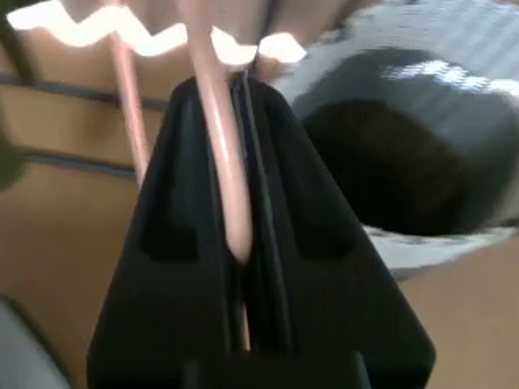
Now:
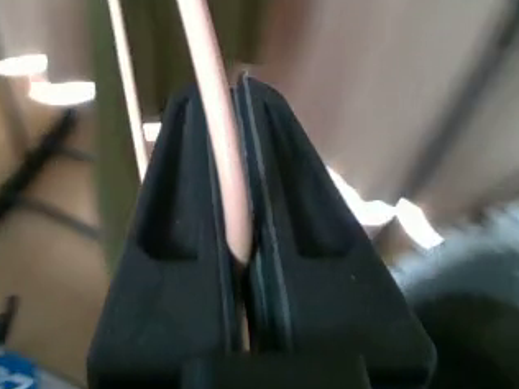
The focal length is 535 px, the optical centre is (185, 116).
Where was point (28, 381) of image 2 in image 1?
out of view
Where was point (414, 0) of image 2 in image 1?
out of view
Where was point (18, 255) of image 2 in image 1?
out of view
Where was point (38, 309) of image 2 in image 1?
out of view
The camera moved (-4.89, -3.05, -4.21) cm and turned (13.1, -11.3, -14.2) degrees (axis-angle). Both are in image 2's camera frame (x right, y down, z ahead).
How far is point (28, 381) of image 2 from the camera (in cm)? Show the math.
Same point in image 1: out of view, so can't triangulate
Estimated depth ≈ 73.2 cm
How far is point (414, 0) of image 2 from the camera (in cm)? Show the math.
Same point in image 1: out of view, so can't triangulate
Estimated depth ≈ 88.8 cm
